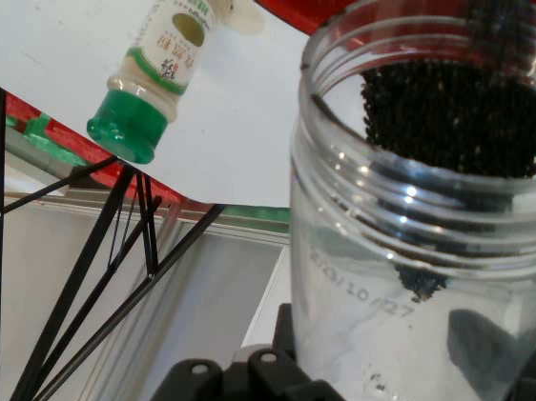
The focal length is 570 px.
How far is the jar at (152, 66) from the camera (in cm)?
27.7
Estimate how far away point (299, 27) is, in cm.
20.5
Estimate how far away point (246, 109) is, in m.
0.445
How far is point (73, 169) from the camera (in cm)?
118.9
